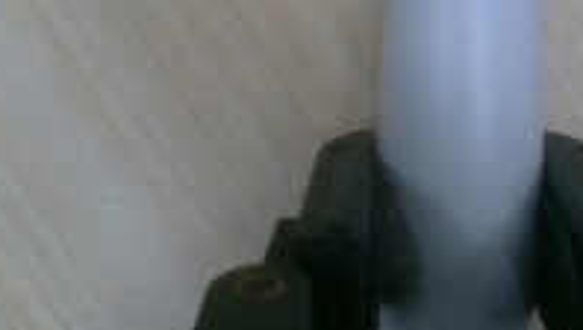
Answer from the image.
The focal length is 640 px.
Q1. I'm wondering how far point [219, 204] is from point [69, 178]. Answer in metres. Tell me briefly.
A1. The segment joining point [69, 178] and point [219, 204] has a length of 0.027 metres.

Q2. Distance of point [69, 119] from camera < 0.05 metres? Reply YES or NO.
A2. NO

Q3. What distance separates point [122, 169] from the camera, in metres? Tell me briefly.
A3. From the lens, point [122, 169] is about 0.121 metres away.

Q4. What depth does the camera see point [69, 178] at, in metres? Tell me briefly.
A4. Point [69, 178] appears at a camera distance of 0.123 metres.

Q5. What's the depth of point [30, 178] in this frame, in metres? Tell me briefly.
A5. From where the picture was taken, point [30, 178] is about 0.124 metres away.

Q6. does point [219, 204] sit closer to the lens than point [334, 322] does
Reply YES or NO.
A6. NO

